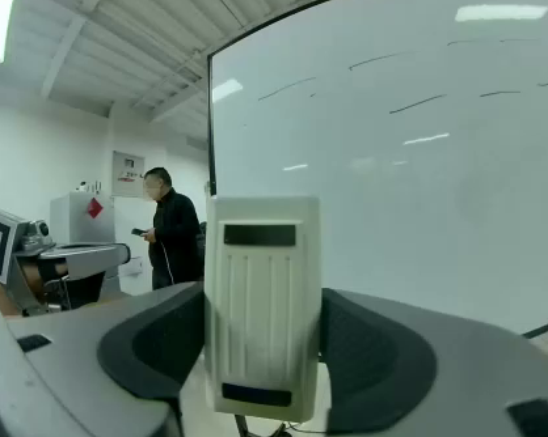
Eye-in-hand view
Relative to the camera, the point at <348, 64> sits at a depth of thirty-three centimetres.
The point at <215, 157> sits forty-nine centimetres from the camera.
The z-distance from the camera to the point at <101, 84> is one hundred forty-seven centimetres.
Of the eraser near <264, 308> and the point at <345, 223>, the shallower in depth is the eraser near <264, 308>.
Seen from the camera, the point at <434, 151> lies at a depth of twenty-eight centimetres.
